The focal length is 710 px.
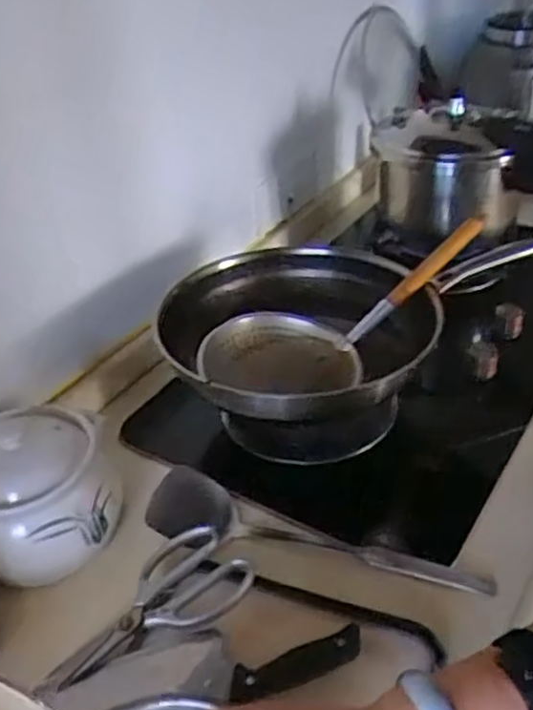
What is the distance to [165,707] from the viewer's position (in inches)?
21.25

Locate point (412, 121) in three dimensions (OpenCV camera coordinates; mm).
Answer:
(226, -361, 1111)

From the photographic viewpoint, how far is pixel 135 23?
1.13m

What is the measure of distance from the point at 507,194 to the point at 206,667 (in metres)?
0.80

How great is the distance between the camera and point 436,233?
1.14 metres

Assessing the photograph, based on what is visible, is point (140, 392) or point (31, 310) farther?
point (31, 310)

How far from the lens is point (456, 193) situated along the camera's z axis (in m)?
1.08

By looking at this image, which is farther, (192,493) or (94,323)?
(94,323)

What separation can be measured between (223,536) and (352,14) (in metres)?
1.13

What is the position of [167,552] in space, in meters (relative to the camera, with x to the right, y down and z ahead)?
(-0.102, 0.203, 0.724)

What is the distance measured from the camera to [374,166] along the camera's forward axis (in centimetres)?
143.7

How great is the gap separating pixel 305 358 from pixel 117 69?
0.69 m

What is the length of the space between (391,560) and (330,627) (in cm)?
10.6

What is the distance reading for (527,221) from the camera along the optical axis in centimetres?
125.4

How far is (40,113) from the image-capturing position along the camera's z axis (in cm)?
127.0

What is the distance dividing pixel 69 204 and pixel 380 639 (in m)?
1.21

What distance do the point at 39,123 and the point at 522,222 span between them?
34.50 inches

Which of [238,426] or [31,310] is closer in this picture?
[238,426]

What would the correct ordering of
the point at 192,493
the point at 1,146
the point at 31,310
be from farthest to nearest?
the point at 31,310, the point at 1,146, the point at 192,493

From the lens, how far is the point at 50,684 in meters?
0.62

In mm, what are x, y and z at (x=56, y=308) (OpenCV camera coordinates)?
(-518, -114, 1757)

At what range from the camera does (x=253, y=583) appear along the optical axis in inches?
26.86

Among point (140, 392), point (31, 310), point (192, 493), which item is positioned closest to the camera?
point (192, 493)
